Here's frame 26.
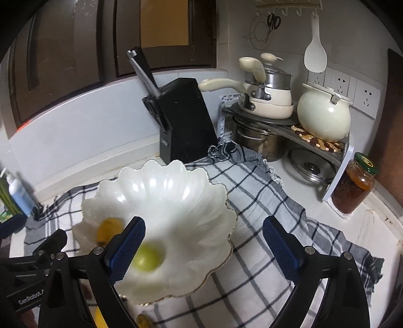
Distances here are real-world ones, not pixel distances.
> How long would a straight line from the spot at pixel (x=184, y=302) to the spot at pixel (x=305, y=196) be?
36.1 cm
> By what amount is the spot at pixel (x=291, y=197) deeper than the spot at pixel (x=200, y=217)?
5.0 cm
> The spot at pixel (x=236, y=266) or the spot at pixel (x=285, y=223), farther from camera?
the spot at pixel (x=285, y=223)
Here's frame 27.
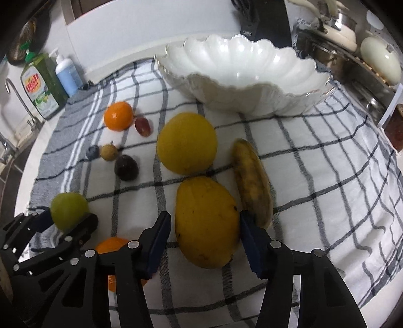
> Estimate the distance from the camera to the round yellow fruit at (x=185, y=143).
11.8 cm
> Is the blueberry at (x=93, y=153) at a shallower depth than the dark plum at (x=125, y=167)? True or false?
false
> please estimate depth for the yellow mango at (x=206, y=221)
9.6 cm
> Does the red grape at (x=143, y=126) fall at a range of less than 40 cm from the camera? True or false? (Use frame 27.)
true
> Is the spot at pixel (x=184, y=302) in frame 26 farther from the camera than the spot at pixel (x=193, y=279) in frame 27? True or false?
true
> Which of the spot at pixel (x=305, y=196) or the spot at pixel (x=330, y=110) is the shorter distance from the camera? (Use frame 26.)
the spot at pixel (x=330, y=110)
